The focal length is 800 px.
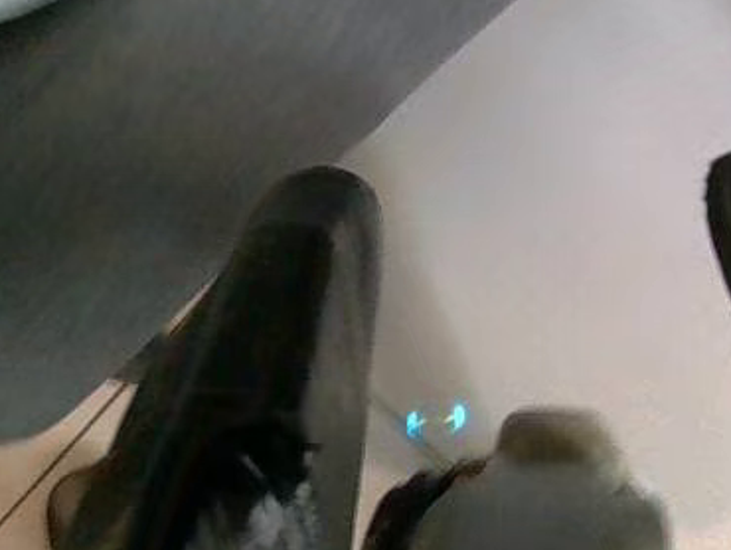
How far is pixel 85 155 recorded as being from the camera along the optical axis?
234 millimetres

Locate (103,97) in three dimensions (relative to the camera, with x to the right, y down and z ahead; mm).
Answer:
(-69, -47, 219)

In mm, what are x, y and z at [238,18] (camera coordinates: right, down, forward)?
(-35, -70, 221)

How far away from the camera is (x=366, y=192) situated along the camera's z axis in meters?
0.096

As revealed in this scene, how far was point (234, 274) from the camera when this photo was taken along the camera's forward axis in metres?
0.072

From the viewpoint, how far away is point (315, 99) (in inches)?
10.57

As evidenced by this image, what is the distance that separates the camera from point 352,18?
0.248m

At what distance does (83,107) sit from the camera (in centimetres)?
21.9

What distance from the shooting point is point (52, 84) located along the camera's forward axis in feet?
0.682

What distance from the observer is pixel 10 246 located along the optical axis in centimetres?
24.7

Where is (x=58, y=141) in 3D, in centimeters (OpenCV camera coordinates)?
(-8.2, -3.6, 22.4)

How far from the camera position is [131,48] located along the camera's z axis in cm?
21.1
